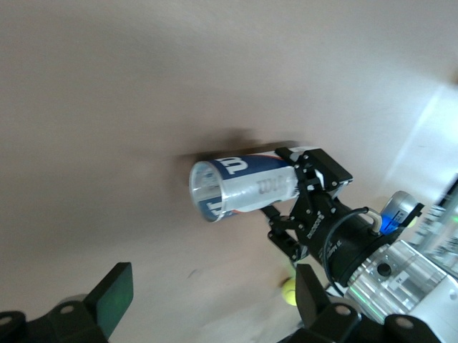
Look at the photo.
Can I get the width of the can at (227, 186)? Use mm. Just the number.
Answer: 65
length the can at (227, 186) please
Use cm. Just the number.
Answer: 13.0
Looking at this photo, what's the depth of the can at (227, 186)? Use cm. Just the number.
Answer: 29.4
